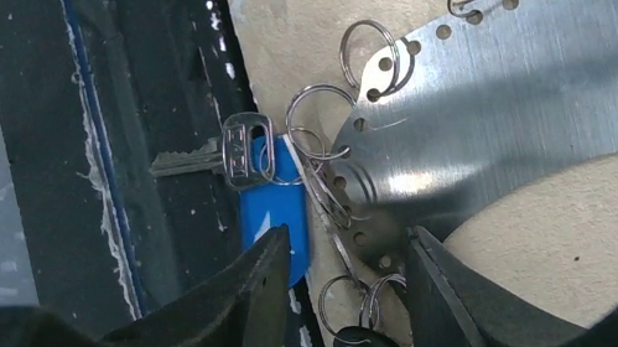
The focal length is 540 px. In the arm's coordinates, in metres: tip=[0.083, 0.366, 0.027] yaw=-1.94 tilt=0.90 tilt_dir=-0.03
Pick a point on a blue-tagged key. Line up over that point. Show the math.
Blue-tagged key: pixel (273, 201)
Going straight down, the gripper lands at: (366, 219)
Offset right in the image ≈ -0.028 m
Offset up in the image ≈ 0.004 m
Image right, in the arm's axes = (cos(yaw), sin(yaw)) = (cos(-1.94), sin(-1.94)) = (-0.361, -0.933)
Image up, in the arm's axes = (-sin(yaw), cos(yaw)) = (0.933, -0.361)
Move = offset right · image right + offset up · image up = -0.028 · (-0.361, -0.933) + 0.004 · (0.933, -0.361) = (0.014, 0.025) m
Target = tip + move = (0.083, 0.366) + (0.014, 0.025) = (0.097, 0.391) m
Length of the move = √(0.014² + 0.025²) = 0.029 m
Lined up to begin with (within 0.02 m)? 0.029 ≥ 0.02, so no
